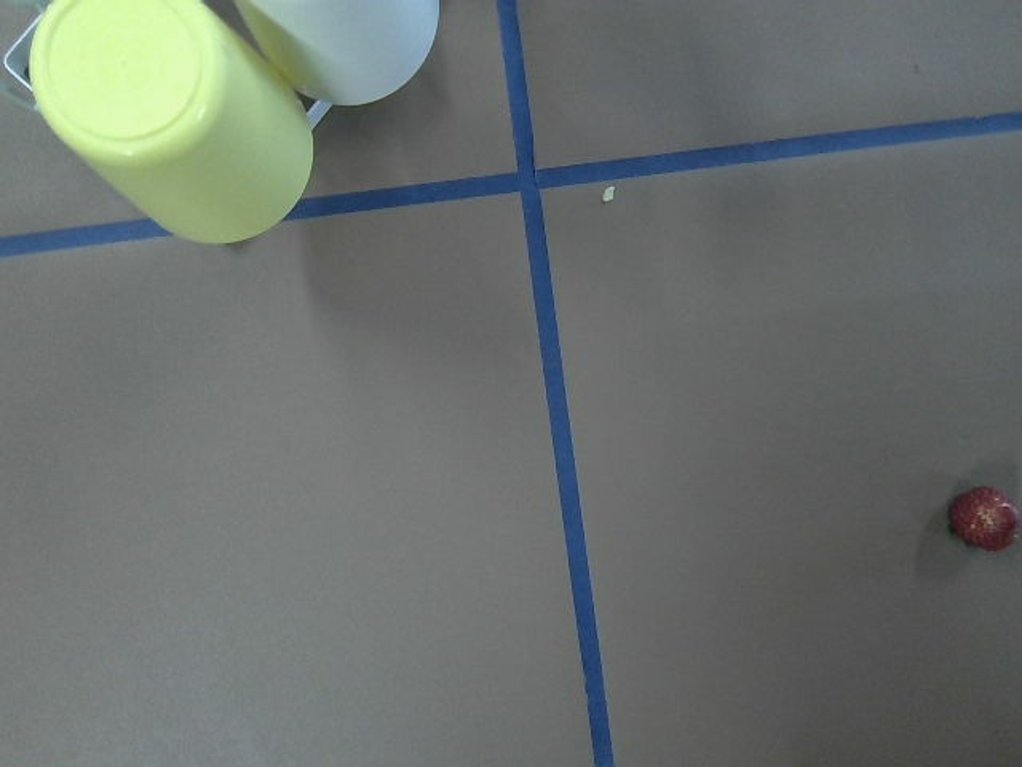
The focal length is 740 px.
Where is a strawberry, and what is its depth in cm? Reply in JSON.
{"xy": [984, 518], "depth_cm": 36.0}
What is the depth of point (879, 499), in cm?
38.5
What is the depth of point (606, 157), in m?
0.376
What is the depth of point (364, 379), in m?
0.375
